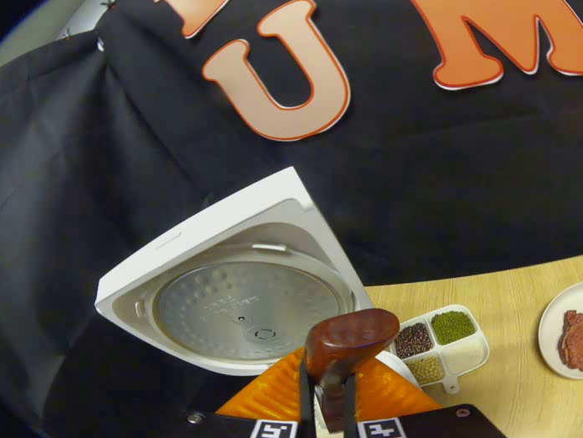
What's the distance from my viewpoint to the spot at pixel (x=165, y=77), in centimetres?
59.1 cm

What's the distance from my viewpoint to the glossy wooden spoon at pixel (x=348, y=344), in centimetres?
7.8 cm

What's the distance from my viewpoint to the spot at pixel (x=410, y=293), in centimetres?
54.0 cm

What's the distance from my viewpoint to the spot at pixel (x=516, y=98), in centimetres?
27.8 cm

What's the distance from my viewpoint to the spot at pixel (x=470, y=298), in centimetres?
42.7 cm

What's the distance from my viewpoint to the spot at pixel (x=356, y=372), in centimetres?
9.9 cm

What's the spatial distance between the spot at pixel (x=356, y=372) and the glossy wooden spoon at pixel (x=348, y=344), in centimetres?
3.9 cm

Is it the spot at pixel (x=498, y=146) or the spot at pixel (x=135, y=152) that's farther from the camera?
The spot at pixel (x=135, y=152)

